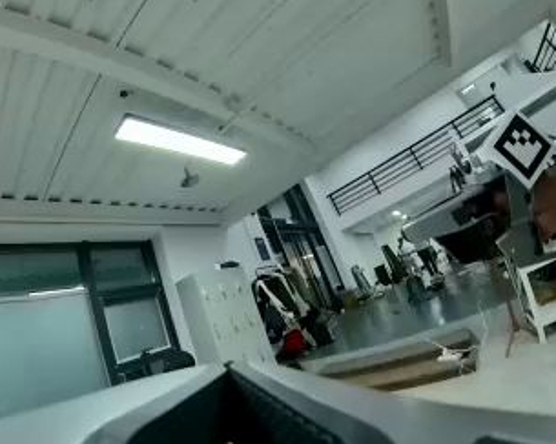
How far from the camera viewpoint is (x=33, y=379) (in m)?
1.819

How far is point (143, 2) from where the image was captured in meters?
1.259

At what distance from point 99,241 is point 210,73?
101.63 inches

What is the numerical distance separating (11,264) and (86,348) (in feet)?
4.160

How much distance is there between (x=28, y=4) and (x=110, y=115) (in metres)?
1.099

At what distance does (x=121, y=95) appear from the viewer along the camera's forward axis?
179.6cm

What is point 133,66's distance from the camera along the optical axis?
1470mm

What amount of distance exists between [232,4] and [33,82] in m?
1.448

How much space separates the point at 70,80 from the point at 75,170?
1093 mm

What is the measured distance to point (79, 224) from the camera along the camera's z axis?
2.657m

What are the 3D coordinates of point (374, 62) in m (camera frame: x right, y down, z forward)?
(1.082, -1.704, 2.734)

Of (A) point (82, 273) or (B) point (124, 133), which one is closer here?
(B) point (124, 133)

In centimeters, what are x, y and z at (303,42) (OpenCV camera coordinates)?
(26.0, -152.9, 214.2)

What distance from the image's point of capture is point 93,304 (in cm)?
268.7

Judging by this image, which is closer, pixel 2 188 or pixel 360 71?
pixel 2 188

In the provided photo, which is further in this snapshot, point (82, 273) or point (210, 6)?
point (82, 273)

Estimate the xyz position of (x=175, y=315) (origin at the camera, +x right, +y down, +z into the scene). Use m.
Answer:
(-1.331, 1.262, 3.361)

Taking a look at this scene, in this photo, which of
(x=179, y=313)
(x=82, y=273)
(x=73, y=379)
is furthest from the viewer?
(x=179, y=313)

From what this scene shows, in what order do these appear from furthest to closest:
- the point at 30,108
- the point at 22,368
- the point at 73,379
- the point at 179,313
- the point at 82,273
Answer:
the point at 179,313 > the point at 82,273 > the point at 73,379 > the point at 22,368 > the point at 30,108

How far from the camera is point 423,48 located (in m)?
2.770

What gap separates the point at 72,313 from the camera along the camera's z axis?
8.029 ft

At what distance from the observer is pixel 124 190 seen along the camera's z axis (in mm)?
2969

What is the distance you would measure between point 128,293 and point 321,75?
341.8 cm
